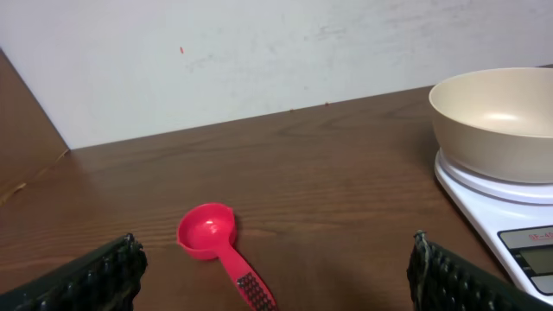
Operator question: is the small white digital scale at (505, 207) on the right of the gripper? True or false?
Answer: True
How far across, left or right, is the scoop at (206, 231) from the jaws in mm?
Answer: Left: 85mm
Along the approach axis only, how far from the fingertips to the scoop at (206, 231) in mm?
Answer: 185mm
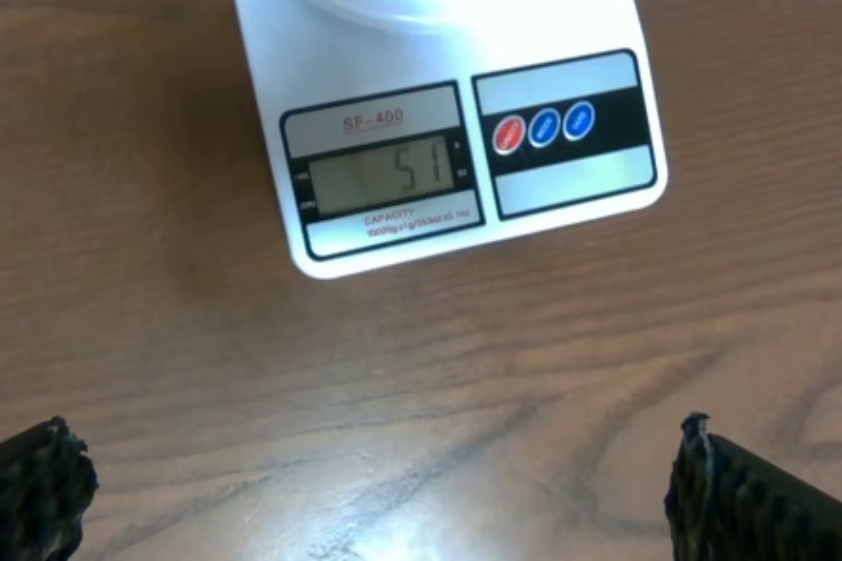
Operator question: is the scale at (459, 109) on the right of the gripper? True or false?
Answer: True
How far across, left or right, is the display from the jaws in mm?
Answer: Right: 1mm
Along the approach axis only, how far from the fingertips to the display in mm?
Answer: 144mm
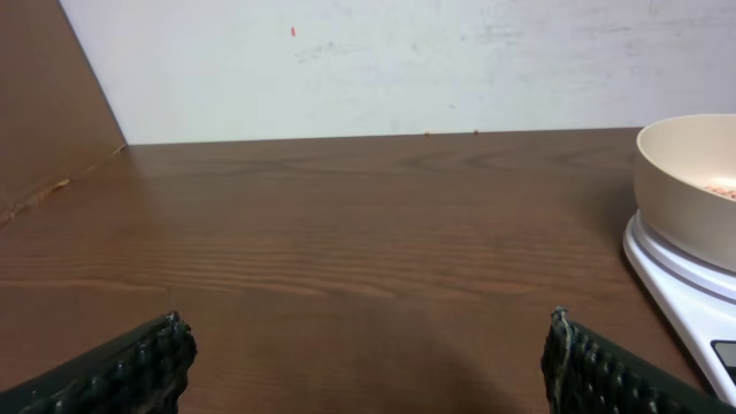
Operator question: is the small white digital scale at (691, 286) on the right of the gripper? True or false?
Answer: True
How far across, left or right, is the bowl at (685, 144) from the jaws in mm?
Answer: Right: 280mm
Along the approach axis only, how far from the fingertips to the small white digital scale in mm?
Answer: 141mm
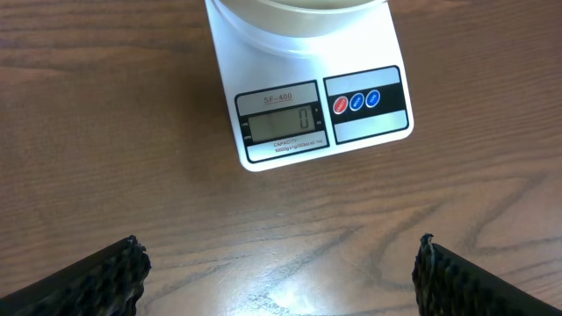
Operator question: is the small white digital scale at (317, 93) on the right of the gripper? True or false?
Answer: True
How far across, left or right, is the display from the jaws in mm?
Answer: Right: 1mm
Along the approach axis only, how far from the fingertips to the small white digital scale in mm?
Answer: 159mm
